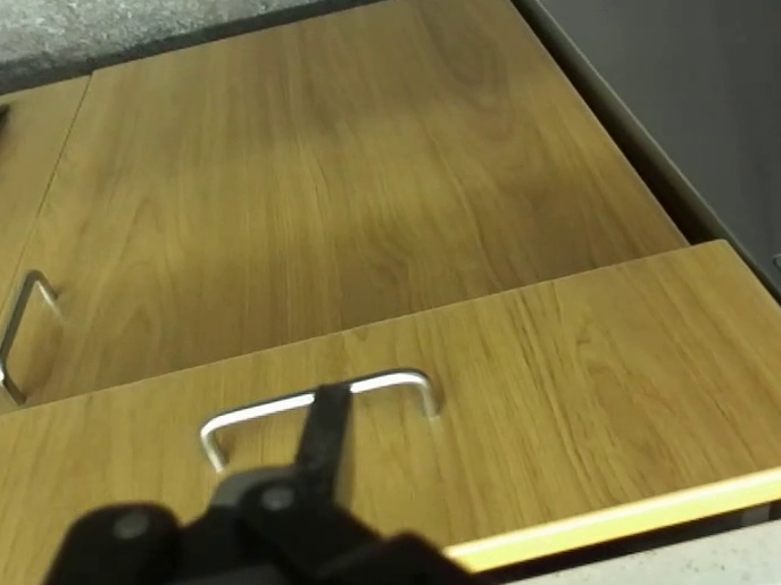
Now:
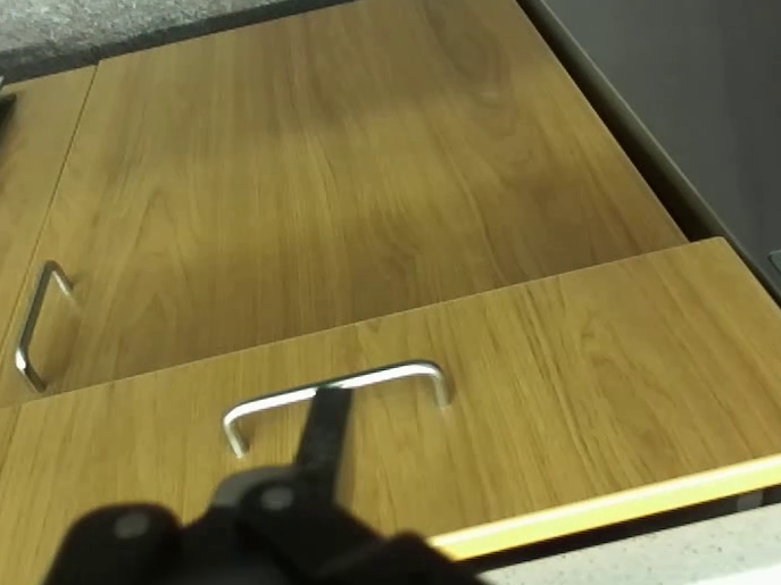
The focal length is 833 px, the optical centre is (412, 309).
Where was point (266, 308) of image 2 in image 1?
[254, 317]
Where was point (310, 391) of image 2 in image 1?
[295, 399]
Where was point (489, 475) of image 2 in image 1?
[478, 489]
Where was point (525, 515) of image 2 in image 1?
[516, 531]
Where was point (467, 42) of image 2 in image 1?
[464, 47]
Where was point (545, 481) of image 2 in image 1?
[537, 495]
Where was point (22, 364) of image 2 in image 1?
[0, 375]
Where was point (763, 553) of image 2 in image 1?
[770, 571]
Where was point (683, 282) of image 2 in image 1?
[683, 286]
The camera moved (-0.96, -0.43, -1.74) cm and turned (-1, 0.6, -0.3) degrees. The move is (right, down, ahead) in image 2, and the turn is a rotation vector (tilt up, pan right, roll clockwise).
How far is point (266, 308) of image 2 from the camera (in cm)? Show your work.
In image 1: (254, 317)
Lens distortion: small
Corrected for the turn = (254, 317) rotated by (1, -0.6, 0.3) degrees = (245, 302)
Parallax in x = 245 - 266 = -21 px
Pixels from centre = 245 - 412 = -167 px
Depth = (focal length * move right - pixels from centre * move ahead) / parallax = (833 * (-0.96) - (-167) * (-1.74)) / (-21) = (-799.68 - 290.58) / (-21) = -1090.26 / (-21) = 51.9 cm
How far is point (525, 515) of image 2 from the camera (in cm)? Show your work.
In image 1: (516, 531)
Lens distortion: small
Corrected for the turn = (516, 531) rotated by (1, -0.6, 0.3) degrees = (506, 516)
Parallax in x = 506 - 525 = -19 px
Pixels from centre = 506 - 412 = 94 px
Depth = (focal length * move right - pixels from centre * move ahead) / parallax = (833 * (-0.96) - 94 * (-1.74)) / (-19) = (-799.68 - (-163.56)) / (-19) = -636.12 / (-19) = 33.5 cm
